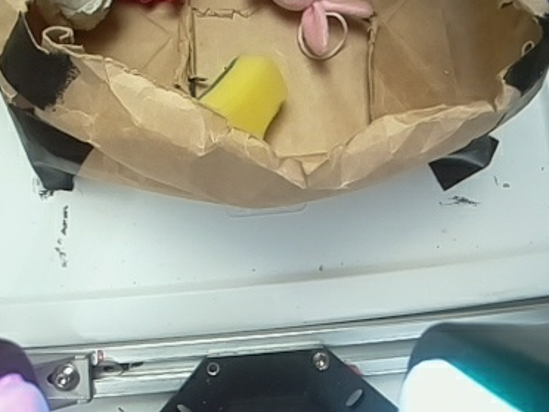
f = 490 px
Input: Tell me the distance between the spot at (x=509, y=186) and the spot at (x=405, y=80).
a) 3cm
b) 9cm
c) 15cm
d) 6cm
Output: b
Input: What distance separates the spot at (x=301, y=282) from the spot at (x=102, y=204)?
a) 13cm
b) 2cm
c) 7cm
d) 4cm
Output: a
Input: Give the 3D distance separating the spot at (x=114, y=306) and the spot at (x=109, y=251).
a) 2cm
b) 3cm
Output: b
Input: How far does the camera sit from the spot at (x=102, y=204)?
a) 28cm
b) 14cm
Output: a
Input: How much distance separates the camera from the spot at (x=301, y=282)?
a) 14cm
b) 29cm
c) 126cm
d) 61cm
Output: b
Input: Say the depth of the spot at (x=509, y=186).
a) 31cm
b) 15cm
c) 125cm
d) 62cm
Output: a
